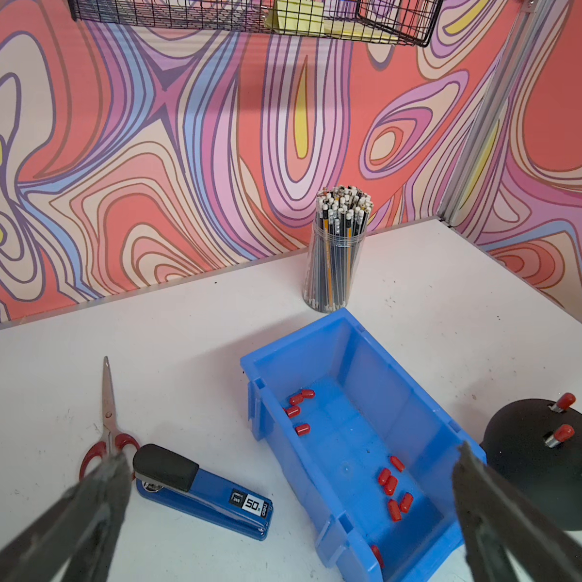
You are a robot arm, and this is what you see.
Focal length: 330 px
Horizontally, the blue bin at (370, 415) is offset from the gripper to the right.
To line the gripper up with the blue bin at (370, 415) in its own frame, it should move 11.0 cm to the right and 24.7 cm down.
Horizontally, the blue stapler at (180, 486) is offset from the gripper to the left.
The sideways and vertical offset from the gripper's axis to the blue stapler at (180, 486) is 10.3 cm to the left and 21.5 cm down.
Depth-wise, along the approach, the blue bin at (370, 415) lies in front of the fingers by 24.8 cm.
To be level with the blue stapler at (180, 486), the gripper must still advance 13.7 cm.
